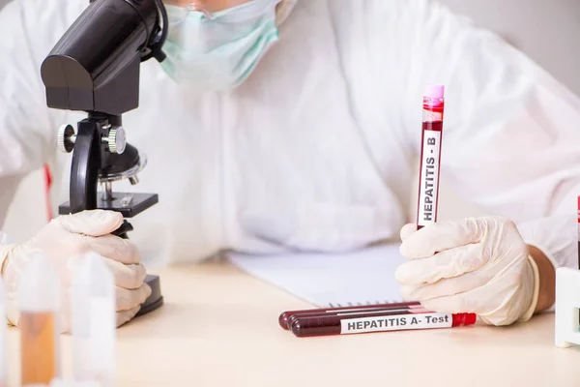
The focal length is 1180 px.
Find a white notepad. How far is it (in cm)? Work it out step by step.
Location: (330, 276)
Endpoints: (231, 260), (397, 283)
Span in the image = √((397 - 231)² + (283 - 260)²) = 168 px
Real span ≈ 15.9 cm
Distance = focal length · real span / span in the image = 1180 · 15.9 / 168 = 111.7 cm
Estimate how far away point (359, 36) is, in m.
1.248
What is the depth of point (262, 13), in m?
1.142
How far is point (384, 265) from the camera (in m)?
1.172
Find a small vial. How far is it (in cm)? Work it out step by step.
Location: (430, 155)
Endpoints: (423, 226), (435, 85)
Span in the image = √((435 - 423)² + (226 - 85)²) = 142 px
Real span ≈ 10.9 cm
Distance = focal length · real span / span in the image = 1180 · 10.9 / 142 = 90.6 cm
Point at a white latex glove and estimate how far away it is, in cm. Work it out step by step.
Location: (470, 269)
Endpoints: (400, 252), (538, 286)
Span in the image = √((538 - 400)² + (286 - 252)²) = 142 px
Real span ≈ 11.5 cm
Distance = focal length · real span / span in the image = 1180 · 11.5 / 142 = 95.6 cm
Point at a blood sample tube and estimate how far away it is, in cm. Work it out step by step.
Location: (378, 321)
Endpoints: (291, 329), (475, 317)
Span in the image = √((475 - 291)² + (329 - 317)²) = 184 px
Real span ≈ 14.5 cm
Distance = focal length · real span / span in the image = 1180 · 14.5 / 184 = 93.0 cm
